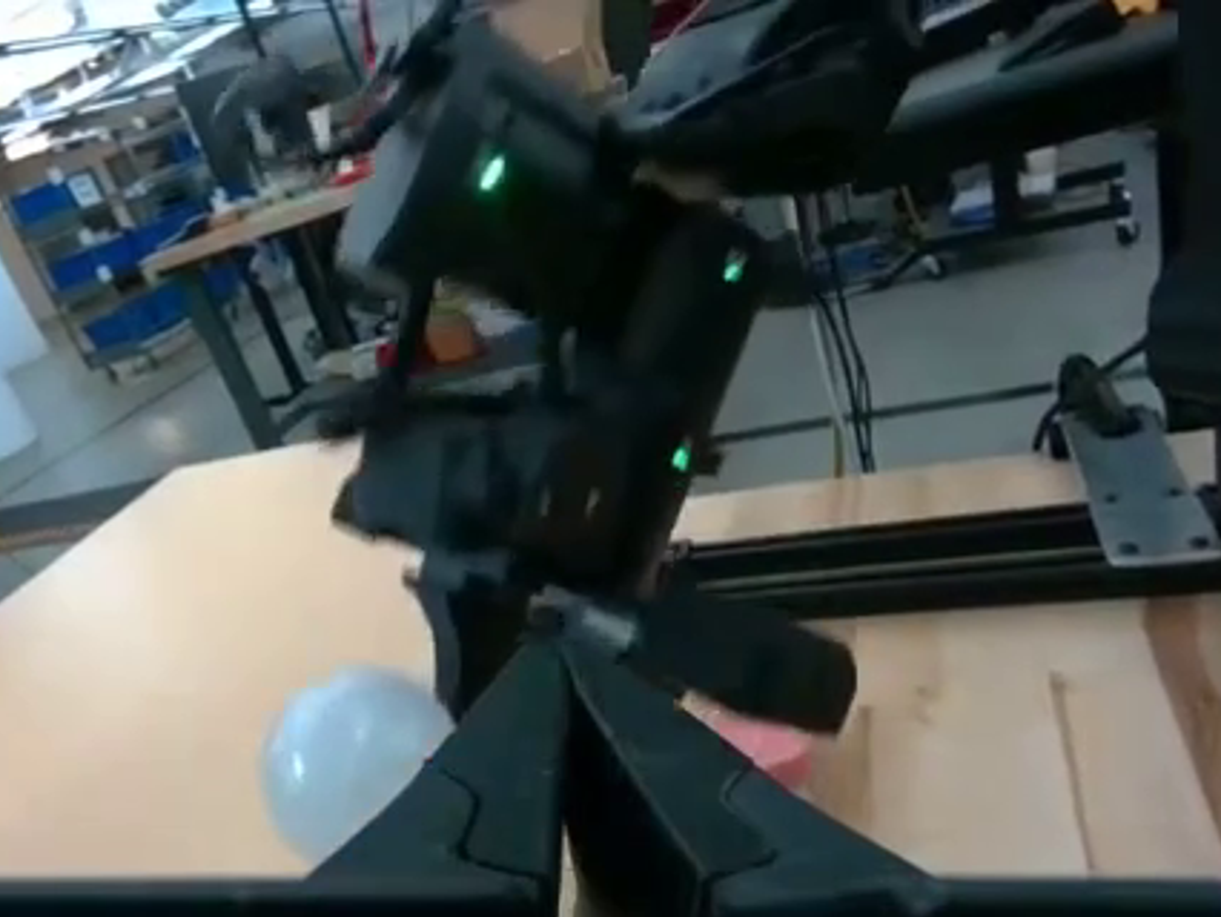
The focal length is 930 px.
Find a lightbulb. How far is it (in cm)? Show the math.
Pixel: (356, 752)
Edge pixels: (273, 817), (415, 675)
Size in pixels = √((415 - 273)² + (817 - 675)²) = 201 px
True size ≈ 6.5 cm
Depth = focal length · true size / size in pixels = 930 · 6.5 / 201 = 30.1 cm
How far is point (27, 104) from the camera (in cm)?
505.8
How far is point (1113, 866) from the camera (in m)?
0.360
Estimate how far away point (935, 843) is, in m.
0.395
